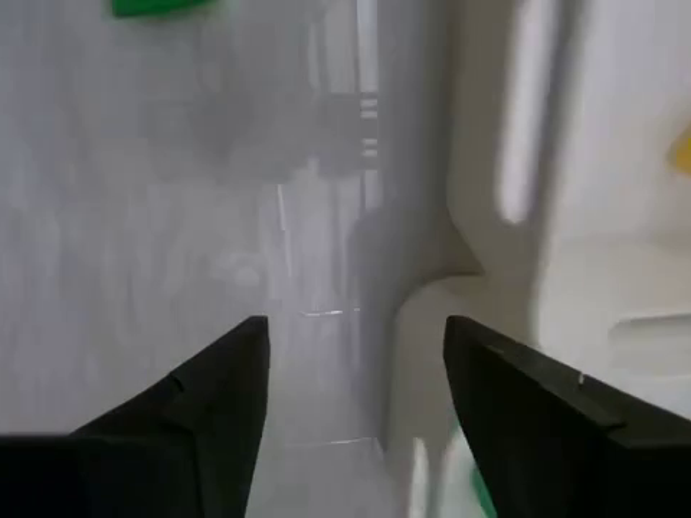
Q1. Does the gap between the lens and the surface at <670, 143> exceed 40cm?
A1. no

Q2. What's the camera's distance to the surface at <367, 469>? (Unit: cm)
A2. 24

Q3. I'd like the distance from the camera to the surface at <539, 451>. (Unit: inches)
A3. 3

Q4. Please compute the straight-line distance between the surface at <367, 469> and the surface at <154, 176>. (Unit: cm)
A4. 18

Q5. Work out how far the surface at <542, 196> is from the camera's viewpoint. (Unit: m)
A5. 0.12

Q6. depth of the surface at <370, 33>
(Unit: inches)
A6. 6

